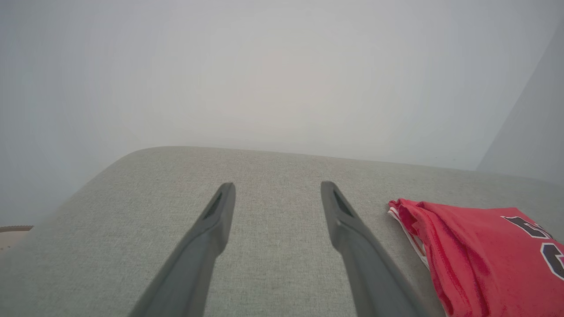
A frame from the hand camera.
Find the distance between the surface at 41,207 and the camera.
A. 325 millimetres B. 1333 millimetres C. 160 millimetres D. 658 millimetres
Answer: D.
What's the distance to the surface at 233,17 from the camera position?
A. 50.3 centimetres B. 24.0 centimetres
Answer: A.
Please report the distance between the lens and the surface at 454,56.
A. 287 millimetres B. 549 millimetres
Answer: B.
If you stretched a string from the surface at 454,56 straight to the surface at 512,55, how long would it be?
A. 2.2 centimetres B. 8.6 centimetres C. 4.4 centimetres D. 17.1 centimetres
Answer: D.
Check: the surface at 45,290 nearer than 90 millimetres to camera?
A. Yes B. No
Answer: B.
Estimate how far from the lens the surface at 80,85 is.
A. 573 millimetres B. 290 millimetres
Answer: A.
